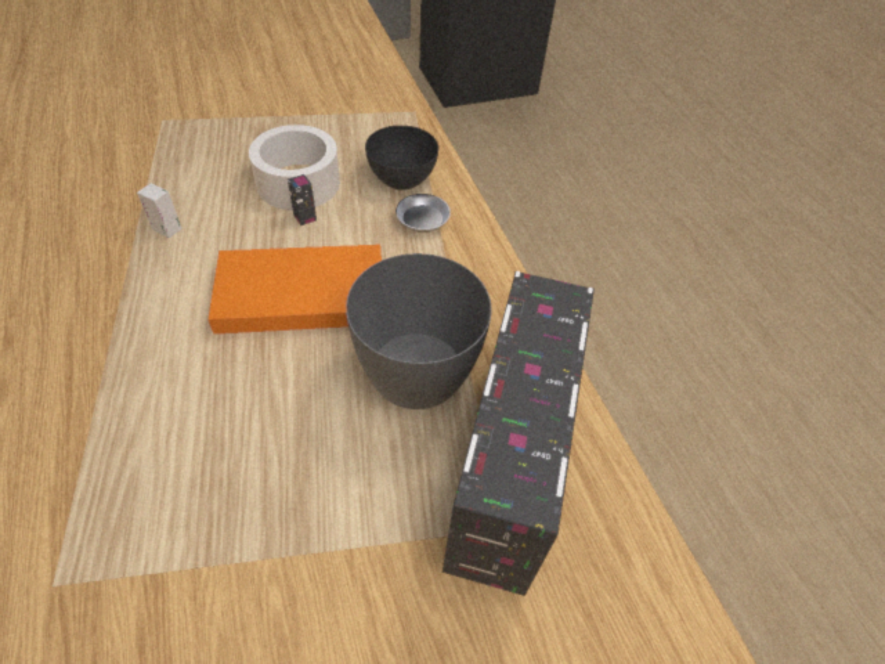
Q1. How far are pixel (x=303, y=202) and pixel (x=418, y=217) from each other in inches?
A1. About 5in

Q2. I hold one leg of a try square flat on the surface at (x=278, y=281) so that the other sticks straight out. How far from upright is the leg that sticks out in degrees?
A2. About 0°

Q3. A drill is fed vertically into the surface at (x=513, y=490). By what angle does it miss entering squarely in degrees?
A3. About 0°

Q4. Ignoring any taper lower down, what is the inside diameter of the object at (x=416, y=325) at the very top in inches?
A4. About 5in

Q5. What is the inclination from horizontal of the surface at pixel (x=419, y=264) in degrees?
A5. About 87°

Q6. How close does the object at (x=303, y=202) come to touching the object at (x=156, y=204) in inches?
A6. About 5in

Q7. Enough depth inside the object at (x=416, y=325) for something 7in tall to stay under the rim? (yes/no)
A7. No

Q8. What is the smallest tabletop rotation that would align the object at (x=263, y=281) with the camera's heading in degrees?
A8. About 80°

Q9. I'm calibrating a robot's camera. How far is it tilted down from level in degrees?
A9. About 51°

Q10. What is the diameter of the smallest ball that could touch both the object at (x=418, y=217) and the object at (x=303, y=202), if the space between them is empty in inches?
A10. About 4in

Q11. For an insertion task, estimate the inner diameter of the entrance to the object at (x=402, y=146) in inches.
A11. About 3in

